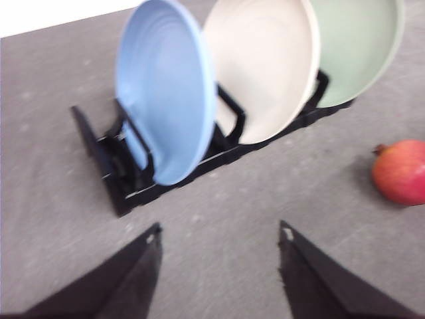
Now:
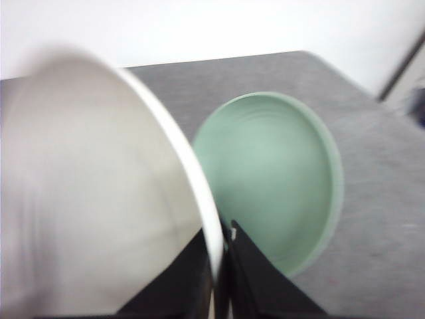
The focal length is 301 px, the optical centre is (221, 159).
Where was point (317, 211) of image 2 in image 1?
[386, 37]
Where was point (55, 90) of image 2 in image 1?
out of view
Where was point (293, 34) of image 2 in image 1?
out of view
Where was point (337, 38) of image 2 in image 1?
out of view
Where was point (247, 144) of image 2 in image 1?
[322, 11]
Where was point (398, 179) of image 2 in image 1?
out of view
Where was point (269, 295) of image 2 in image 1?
on the gripper
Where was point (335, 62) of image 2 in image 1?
out of view
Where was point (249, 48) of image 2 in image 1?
out of view
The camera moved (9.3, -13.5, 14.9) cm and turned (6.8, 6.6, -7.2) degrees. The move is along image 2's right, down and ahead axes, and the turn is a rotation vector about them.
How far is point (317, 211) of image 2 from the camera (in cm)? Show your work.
In image 1: (386, 37)
Lens distortion: small
With the camera's turn undone = (386, 37) rotated by (-6.8, -6.6, 7.2) degrees = (349, 100)
Disparity in y = 100 - 211 = -111 px
Pixels from centre = 100 - 159 = -59 px
Depth = (focal length * move down - pixels from centre * move ahead) / disparity = (301 * (-13.5) - (-59) * 14.9) / (-111) = (-4063.5 - (-879.1)) / (-111) = -3184.4 / (-111) = 28.7 cm
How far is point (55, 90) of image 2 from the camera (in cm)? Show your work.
In image 1: out of view, so can't triangulate
Estimated depth: about 18.0 cm
